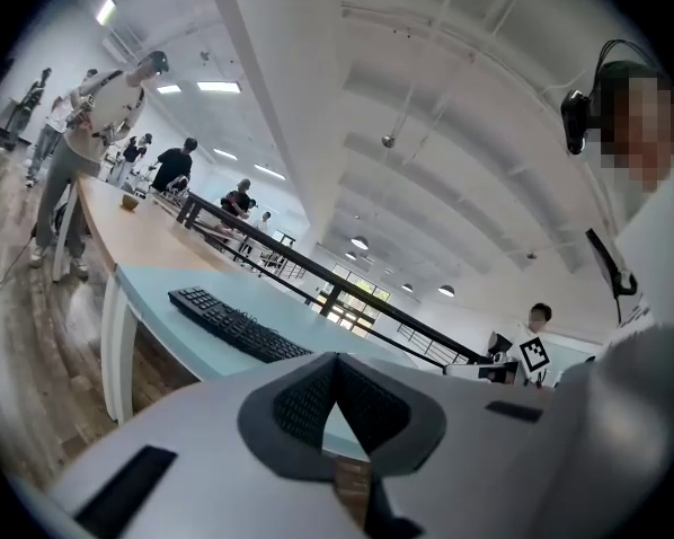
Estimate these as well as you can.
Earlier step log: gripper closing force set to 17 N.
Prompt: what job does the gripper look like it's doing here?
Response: It looks like it's being positioned over a table to handle the black keyboard, though it isn't holding it yet.

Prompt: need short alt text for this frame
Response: Wrist-camera view of a busy workshop

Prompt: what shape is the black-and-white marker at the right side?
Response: It's a square, seen tilted.

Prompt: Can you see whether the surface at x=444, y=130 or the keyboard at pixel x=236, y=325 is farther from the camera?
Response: The surface at x=444, y=130

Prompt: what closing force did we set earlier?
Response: The closing force was set to 17 N.

